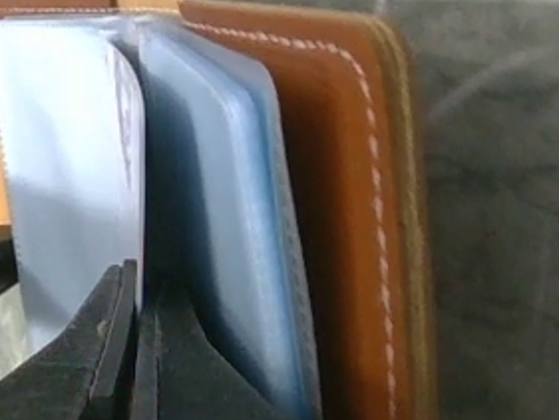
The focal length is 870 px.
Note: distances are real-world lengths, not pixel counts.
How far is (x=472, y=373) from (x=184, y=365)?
0.040 meters

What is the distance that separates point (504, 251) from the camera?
10.7cm

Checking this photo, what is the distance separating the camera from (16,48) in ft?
0.536

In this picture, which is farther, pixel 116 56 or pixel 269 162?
pixel 116 56

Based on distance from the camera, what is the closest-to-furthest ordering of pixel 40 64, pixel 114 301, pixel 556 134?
pixel 556 134, pixel 114 301, pixel 40 64

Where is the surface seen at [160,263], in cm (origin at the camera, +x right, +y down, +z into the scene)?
(-1.9, 0.8, 13.6)

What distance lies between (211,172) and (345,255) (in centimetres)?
2.1

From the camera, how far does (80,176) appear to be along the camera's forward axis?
157 mm

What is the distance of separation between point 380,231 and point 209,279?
3.1 cm

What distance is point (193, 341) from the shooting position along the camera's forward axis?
10.7cm

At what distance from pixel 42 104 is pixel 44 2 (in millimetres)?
27

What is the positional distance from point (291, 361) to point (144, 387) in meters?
0.022

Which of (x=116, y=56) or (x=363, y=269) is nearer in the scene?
(x=363, y=269)

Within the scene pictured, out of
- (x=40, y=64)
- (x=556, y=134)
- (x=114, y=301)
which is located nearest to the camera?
(x=556, y=134)

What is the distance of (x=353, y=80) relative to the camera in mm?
96

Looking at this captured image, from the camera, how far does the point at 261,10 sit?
0.112 m

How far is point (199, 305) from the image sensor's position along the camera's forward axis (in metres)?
0.124

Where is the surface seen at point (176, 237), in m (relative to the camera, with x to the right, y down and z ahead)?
(-0.016, 0.004, 0.127)

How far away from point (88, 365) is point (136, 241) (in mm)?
40

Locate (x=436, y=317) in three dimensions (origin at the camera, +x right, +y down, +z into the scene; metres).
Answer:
(0.020, 0.014, 0.118)

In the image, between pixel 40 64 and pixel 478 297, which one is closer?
pixel 478 297

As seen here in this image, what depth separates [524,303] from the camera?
0.106 metres

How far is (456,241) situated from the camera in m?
0.112
